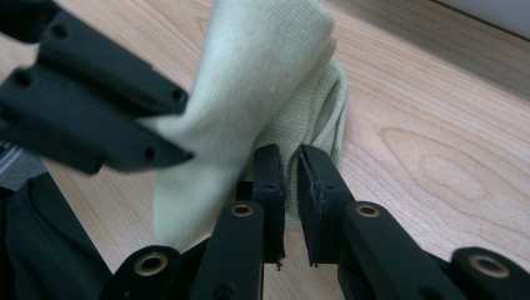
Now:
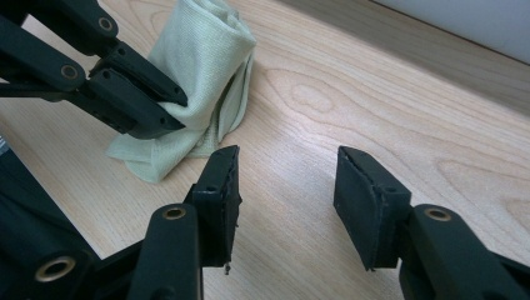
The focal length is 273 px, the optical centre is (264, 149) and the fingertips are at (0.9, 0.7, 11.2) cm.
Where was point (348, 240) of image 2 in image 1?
out of view
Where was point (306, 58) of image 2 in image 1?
[441, 118]
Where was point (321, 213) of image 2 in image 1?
out of view
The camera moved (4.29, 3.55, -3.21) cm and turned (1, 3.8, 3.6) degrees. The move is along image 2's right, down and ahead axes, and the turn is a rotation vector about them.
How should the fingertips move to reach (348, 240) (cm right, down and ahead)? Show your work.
Same point in image 1: out of view, so can't triangulate
Depth ≈ 11.8 cm
Right of the camera = (x − centre x) × depth ÷ focal length = (348 − 264) × 11.8 ÷ 273 = 3.6 cm
Down from the camera = (y − centre y) × depth ÷ focal length = (240 − 149) × 11.8 ÷ 273 = 3.9 cm
From the fingertips = (right, down, depth) − fingertips = (3.6, 3.9, 11.8) − (0.9, 0.7, 11.2) = (2.7, 3.2, 0.6) cm
Between the fingers? no
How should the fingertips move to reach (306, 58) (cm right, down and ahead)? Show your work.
Same point in image 1: (441, 118)
Lens distortion: small
With the camera's turn undone = (441, 118) rotated by (-1, -3.8, -3.6) degrees = (414, 114)
Parallax in x = 414 − 306 = 108 px
Pixels from centre = 414 − 264 = 150 px
Depth = (focal length × move right − pixels from centre × move ahead) ÷ parallax = (273 × 4.29 − 150 × (-3.21)) ÷ 108 = (1171.17 − (-481.5)) ÷ 108 = 1652.67 ÷ 108 = 15.3 cm
Right of the camera = (x − centre x) × depth ÷ focal length = (306 − 264) × 15.3 ÷ 273 = 2.4 cm
Down from the camera = (y − centre y) × depth ÷ focal length = (58 − 149) × 15.3 ÷ 273 = -5.1 cm
From the fingertips = (right, down, depth) − fingertips = (2.4, -5.1, 15.3) − (0.9, 0.7, 11.2) = (1.5, -5.8, 4.1) cm
Between the fingers? no
